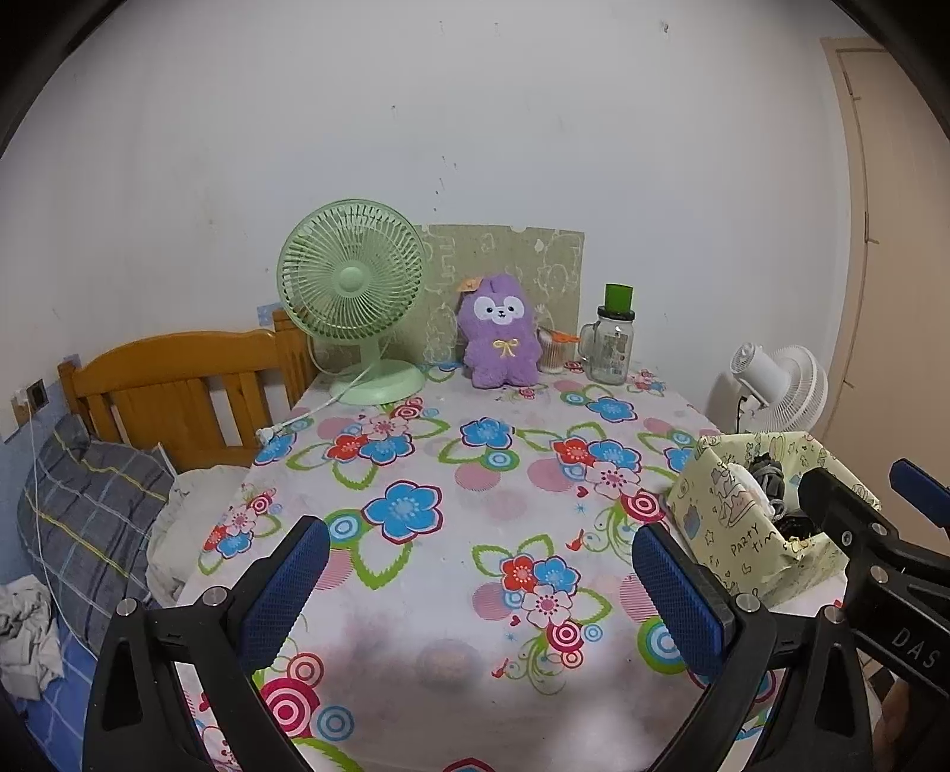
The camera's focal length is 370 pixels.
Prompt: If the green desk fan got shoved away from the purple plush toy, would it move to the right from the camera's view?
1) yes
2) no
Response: 2

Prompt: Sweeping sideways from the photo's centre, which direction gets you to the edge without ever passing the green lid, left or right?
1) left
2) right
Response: 1

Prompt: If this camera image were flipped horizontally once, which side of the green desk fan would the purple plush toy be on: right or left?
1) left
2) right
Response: 1

